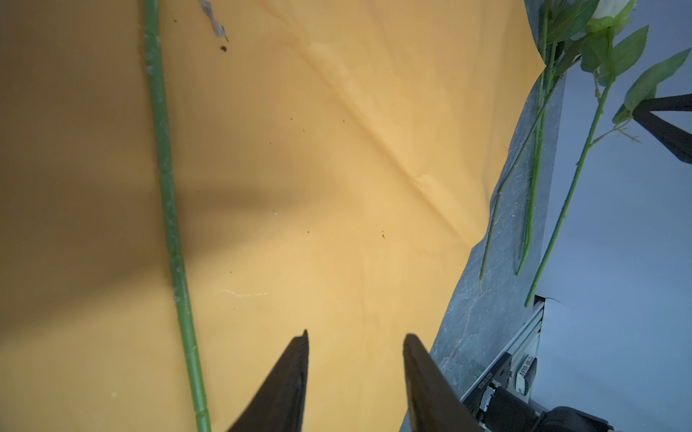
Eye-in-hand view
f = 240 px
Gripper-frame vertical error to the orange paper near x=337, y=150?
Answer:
up 50 mm
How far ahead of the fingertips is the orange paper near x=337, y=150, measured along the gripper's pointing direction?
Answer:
98 mm
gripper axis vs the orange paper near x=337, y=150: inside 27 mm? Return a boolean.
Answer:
false
